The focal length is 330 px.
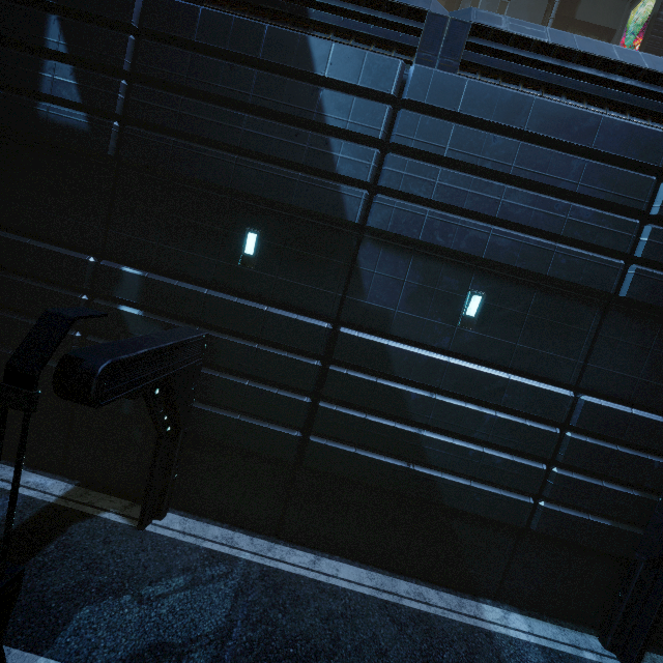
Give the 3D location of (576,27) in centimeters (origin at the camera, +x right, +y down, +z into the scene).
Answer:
(1469, -1823, 1988)

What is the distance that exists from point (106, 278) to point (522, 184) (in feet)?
32.7

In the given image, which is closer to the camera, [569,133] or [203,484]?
[569,133]

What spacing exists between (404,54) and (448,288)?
5.59 m

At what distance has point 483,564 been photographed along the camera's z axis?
28.3ft

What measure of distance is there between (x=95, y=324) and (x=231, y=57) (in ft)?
22.9

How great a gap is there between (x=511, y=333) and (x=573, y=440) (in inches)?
117

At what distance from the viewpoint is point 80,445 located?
8773mm

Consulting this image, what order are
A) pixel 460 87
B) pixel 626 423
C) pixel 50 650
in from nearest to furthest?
pixel 50 650, pixel 460 87, pixel 626 423

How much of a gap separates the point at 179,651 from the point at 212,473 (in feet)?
11.4

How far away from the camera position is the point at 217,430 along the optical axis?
27.3 feet

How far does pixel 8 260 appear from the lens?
8062 mm

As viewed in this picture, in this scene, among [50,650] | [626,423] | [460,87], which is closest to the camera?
[50,650]

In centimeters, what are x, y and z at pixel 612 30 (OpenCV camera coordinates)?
(1652, -1767, 1947)

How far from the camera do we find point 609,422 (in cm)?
785

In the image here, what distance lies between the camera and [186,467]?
8.70 metres

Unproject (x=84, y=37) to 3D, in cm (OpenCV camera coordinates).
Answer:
(-552, -656, 741)

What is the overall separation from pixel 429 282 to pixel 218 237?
518 centimetres

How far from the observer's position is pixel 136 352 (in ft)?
17.3

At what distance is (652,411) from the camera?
26.9 ft

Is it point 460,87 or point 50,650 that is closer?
point 50,650

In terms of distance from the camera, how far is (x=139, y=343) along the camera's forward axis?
5746 millimetres
